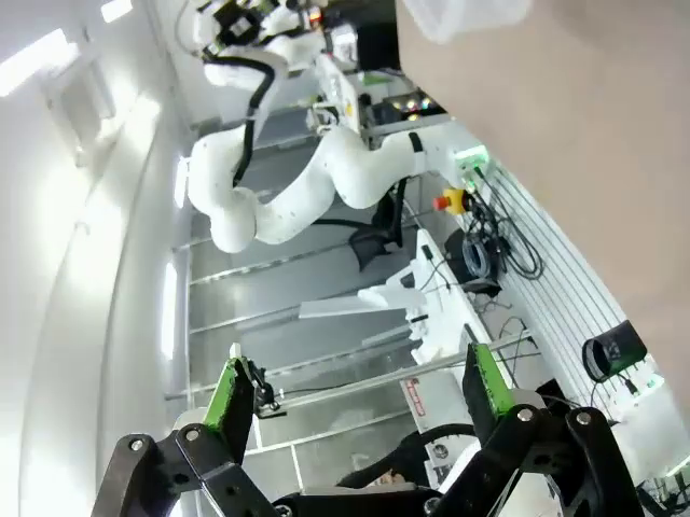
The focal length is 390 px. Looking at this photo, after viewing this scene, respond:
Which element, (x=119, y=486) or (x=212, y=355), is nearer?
(x=119, y=486)

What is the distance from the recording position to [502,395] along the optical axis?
0.342 feet

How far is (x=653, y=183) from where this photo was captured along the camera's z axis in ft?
0.956

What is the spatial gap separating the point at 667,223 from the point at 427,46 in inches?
20.19

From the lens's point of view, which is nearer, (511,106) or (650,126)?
(650,126)

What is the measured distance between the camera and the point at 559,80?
1.220 ft

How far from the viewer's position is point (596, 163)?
36.0cm

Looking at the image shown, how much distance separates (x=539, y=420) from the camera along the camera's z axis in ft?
0.299

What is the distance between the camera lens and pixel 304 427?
238.4 centimetres

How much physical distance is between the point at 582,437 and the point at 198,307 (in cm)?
342.2

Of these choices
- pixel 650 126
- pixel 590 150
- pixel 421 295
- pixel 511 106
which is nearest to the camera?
pixel 650 126

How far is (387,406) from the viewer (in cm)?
242.2

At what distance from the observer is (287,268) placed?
3.381 meters

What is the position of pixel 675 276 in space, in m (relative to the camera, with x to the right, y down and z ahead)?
(0.328, 0.011, 0.288)

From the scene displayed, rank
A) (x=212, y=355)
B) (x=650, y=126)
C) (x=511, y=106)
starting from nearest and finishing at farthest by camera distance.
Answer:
(x=650, y=126), (x=511, y=106), (x=212, y=355)

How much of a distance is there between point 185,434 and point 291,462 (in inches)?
98.08

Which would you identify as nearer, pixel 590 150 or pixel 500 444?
pixel 500 444

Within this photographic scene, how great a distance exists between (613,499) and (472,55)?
59.7 centimetres

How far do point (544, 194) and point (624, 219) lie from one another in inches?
5.19

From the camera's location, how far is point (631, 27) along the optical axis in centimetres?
24.9

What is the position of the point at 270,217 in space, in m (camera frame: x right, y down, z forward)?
(-0.188, -0.120, 0.949)

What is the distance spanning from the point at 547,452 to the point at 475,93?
56.9cm

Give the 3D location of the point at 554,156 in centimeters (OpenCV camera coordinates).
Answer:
(25.9, -13.5, 42.4)
